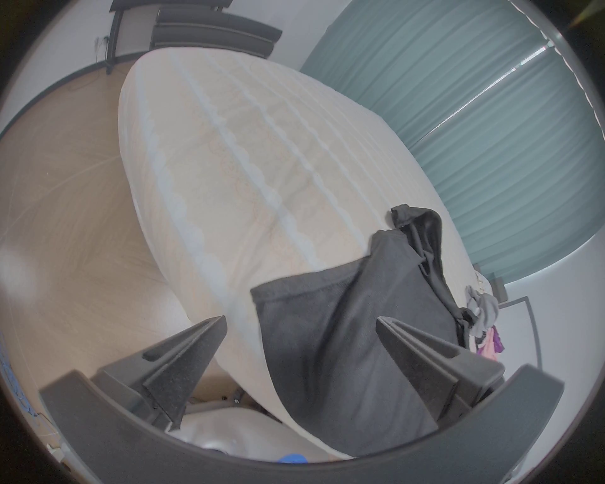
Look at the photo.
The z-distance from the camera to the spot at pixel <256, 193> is 0.138 meters.
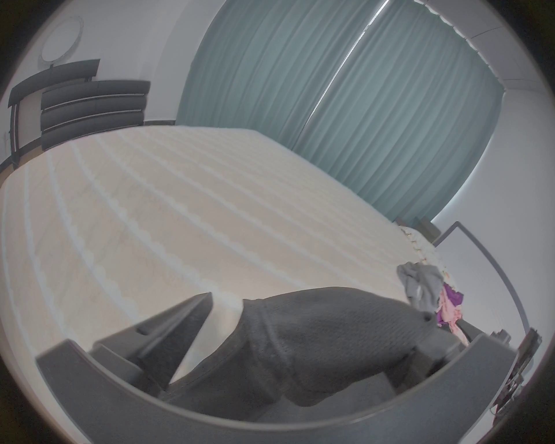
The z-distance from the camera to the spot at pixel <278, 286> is 0.206 meters.
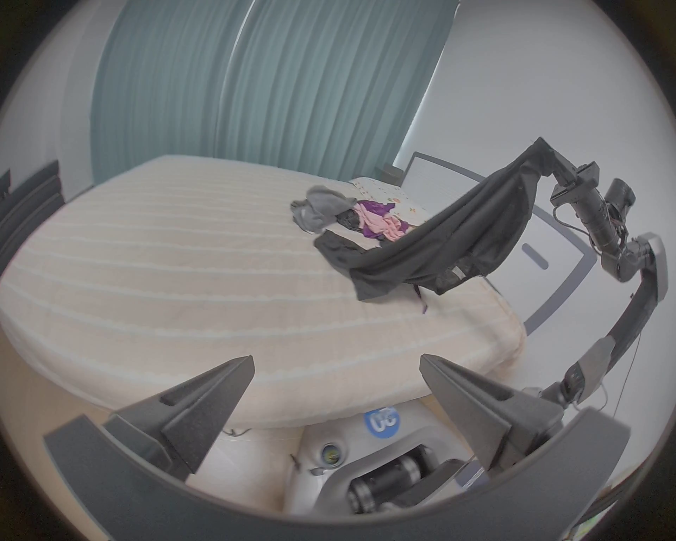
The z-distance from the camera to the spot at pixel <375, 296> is 0.422 meters.
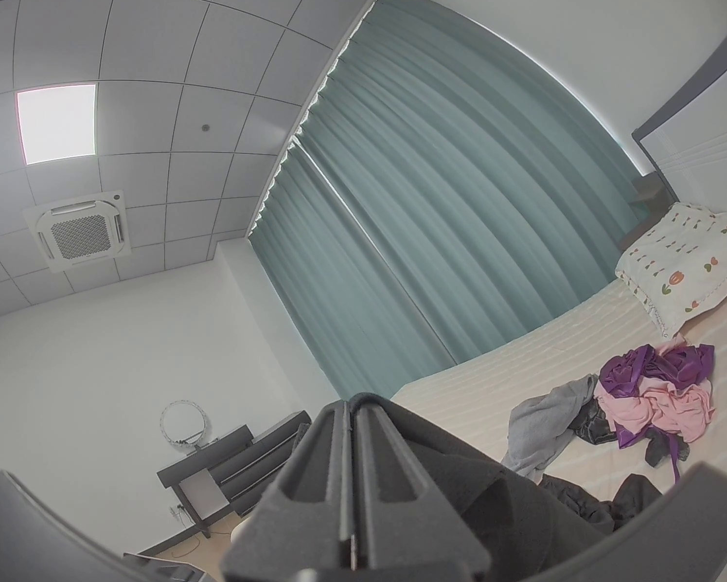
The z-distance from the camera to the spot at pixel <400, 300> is 2.060 meters.
